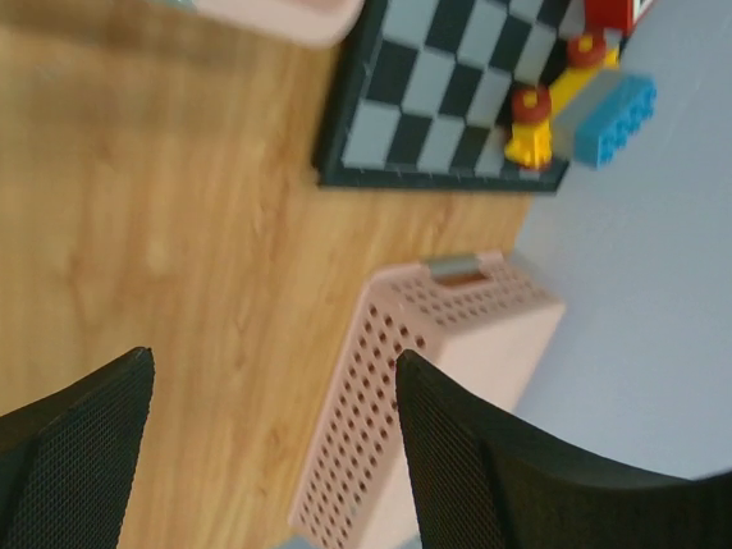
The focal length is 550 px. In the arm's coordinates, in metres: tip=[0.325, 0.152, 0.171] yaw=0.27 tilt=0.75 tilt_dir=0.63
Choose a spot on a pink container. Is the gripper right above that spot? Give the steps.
Pink container: at (460, 310)
Spot straight below the gripper: (56, 185)
Gap right in the image: about 0.252 m
Gap up in the image: about -0.161 m
Image right, in the arm's axes = (cos(yaw), sin(yaw)) = (cos(0.27), sin(0.27)) = (0.964, 0.267)
Image up, in the arm's axes = (-sin(yaw), cos(yaw)) = (-0.267, 0.964)
Move = gap right * image right + gap up * image up = 0.252 * (0.964, 0.267) + (-0.161) * (-0.267, 0.964) = (0.286, -0.088) m
Goal = tip + move = (0.325, 0.152) + (0.286, -0.088) = (0.611, 0.064) m
Length of the move = sqrt(0.286^2 + (-0.088)^2) = 0.299 m
Lined up (within 0.02 m)? 0.299 >= 0.02, so no
